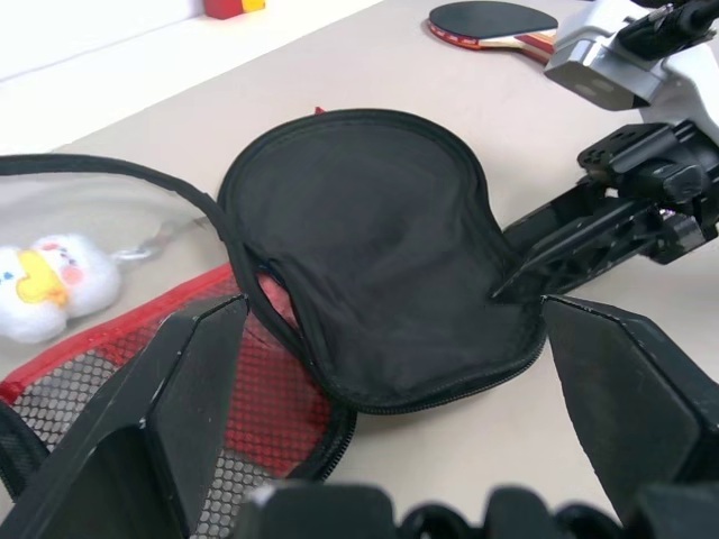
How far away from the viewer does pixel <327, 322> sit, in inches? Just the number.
8.8
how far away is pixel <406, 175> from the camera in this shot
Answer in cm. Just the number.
32.2
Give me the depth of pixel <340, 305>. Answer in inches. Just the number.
9.2
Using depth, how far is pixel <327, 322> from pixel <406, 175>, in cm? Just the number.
14.6
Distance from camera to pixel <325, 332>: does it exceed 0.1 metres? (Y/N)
Y.
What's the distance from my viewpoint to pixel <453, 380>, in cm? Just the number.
19.9
